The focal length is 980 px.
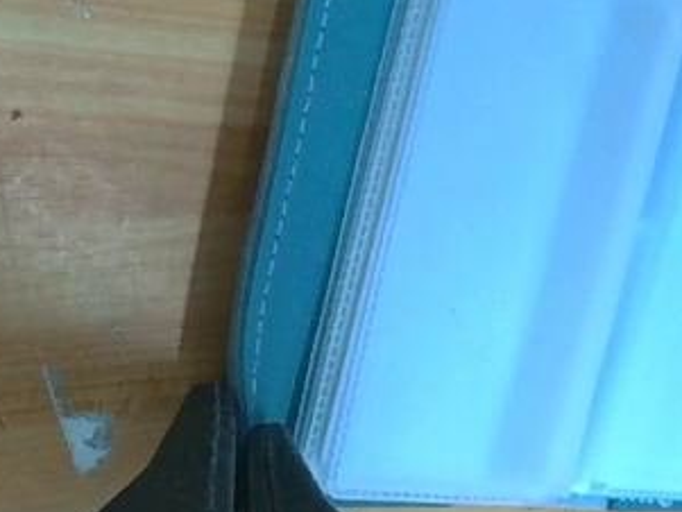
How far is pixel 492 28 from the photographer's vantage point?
157 mm

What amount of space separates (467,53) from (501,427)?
65 mm

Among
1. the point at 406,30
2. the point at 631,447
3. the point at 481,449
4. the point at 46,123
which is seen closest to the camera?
the point at 46,123

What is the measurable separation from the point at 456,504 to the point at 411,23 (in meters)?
0.083

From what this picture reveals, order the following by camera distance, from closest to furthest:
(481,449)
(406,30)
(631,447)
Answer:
(406,30), (481,449), (631,447)

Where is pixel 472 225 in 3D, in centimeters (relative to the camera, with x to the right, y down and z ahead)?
(2.1, -0.5, 16.3)

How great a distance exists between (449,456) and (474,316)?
0.082 feet

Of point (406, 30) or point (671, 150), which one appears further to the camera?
point (671, 150)

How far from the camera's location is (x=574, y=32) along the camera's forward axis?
6.51 inches

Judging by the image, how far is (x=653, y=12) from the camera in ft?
0.568

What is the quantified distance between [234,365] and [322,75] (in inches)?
1.80

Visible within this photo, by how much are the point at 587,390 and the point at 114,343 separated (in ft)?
0.296

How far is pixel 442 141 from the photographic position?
157 mm

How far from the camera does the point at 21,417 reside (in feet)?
0.441

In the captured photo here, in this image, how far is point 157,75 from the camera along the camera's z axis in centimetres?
13.8

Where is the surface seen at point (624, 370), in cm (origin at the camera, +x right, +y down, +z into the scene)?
(5.3, 2.2, 18.8)

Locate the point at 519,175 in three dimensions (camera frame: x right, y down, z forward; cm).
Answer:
(2.9, -1.3, 16.6)

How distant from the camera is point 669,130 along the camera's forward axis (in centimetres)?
18.1

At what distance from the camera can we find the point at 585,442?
0.614ft

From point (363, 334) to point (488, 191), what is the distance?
0.031 m

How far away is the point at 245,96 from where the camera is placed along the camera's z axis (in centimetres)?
14.6

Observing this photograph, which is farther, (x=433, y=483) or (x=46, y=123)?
(x=433, y=483)
